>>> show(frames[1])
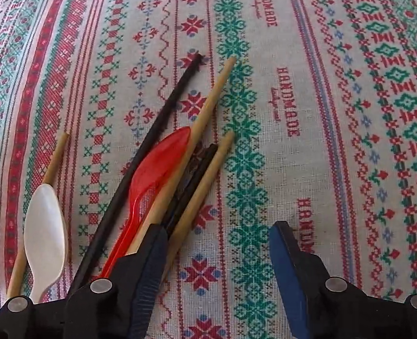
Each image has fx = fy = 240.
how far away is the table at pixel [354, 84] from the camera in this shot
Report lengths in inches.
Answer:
5.3
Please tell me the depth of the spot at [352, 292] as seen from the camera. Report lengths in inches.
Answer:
2.8
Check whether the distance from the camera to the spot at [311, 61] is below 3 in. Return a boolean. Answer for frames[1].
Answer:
false
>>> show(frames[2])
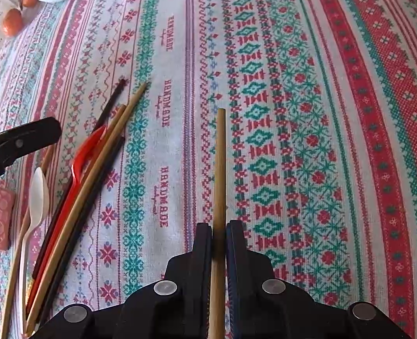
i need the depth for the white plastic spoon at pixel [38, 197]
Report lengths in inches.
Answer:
9.1
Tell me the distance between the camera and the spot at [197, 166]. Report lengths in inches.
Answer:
7.4
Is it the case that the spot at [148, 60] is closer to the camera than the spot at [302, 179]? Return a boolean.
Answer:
false
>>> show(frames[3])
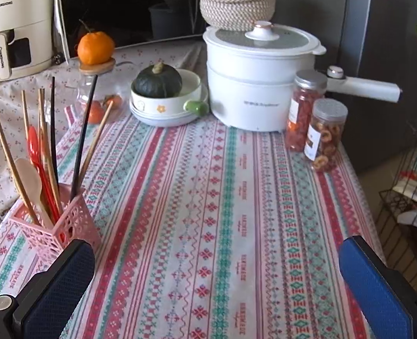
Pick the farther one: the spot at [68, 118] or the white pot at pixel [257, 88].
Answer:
spot at [68, 118]
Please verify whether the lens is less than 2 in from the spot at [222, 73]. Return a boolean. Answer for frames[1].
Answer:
false
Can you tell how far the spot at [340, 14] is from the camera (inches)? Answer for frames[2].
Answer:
6.8
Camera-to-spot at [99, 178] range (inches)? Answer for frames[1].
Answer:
5.9
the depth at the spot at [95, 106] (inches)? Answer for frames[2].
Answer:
9.7
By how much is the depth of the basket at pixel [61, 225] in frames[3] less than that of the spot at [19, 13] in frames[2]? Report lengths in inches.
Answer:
4.2
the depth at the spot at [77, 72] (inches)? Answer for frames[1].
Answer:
6.8
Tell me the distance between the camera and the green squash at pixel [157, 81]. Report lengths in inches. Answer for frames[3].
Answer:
22.1
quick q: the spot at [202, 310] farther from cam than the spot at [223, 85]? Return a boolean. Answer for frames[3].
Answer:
false
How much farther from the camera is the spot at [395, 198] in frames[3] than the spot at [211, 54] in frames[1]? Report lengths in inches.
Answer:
15.3
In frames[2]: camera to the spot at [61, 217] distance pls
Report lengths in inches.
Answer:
8.5
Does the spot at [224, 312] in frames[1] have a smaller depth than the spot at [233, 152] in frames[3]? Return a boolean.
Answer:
true
